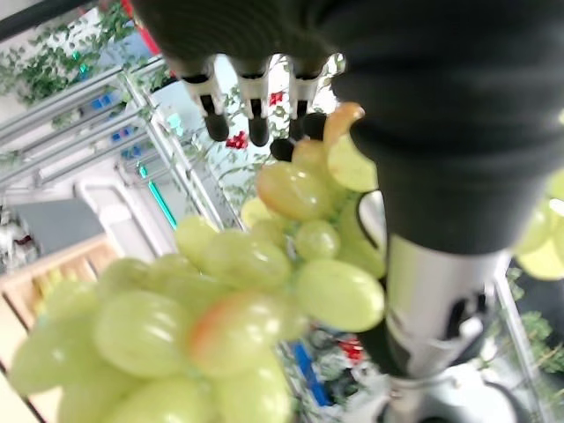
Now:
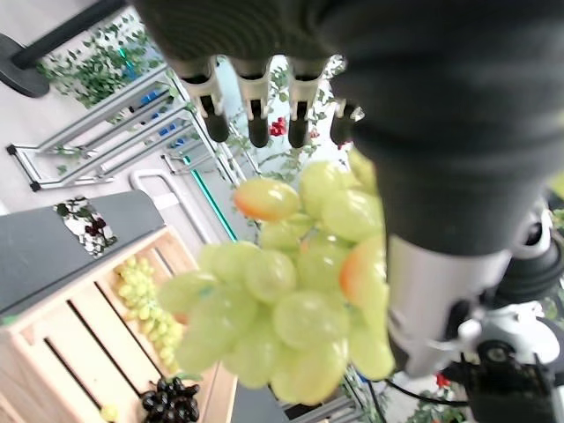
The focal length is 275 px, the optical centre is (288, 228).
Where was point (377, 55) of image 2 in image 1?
on the gripper
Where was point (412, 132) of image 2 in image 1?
on the gripper
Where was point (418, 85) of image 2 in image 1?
on the gripper
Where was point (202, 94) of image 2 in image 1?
on the gripper
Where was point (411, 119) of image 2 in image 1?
on the gripper
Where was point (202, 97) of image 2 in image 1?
on the gripper
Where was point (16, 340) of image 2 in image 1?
out of view
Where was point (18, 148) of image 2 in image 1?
out of view
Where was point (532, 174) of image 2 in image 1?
on the gripper
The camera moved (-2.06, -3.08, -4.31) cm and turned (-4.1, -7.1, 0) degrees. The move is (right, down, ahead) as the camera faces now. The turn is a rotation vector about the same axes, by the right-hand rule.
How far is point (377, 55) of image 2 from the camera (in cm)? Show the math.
In image 1: it moves with the camera, so can't triangulate
Estimated depth ≈ 5.3 cm
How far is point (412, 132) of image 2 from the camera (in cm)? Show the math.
In image 1: it moves with the camera, so can't triangulate
Estimated depth ≈ 5.5 cm
